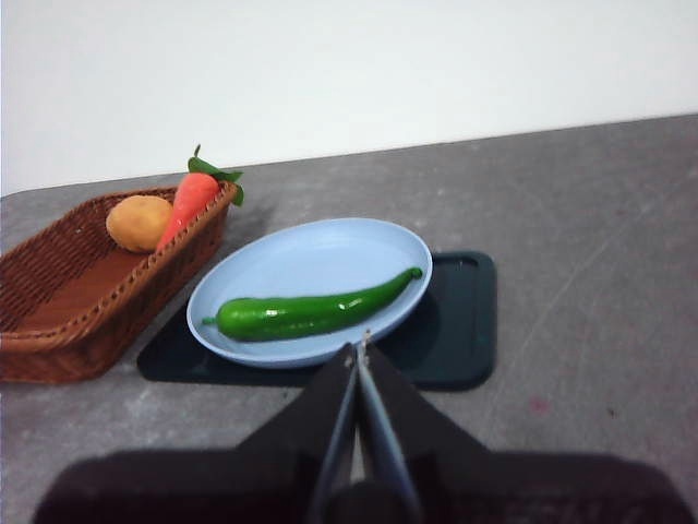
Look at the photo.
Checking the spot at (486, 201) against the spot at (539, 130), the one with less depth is the spot at (486, 201).
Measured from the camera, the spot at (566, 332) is 329 millimeters away.
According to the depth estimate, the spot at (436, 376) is 309 millimeters from the camera.
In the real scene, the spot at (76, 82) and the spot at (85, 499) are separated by 898 millimeters, point to point.
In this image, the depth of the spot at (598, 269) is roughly 384 millimeters.
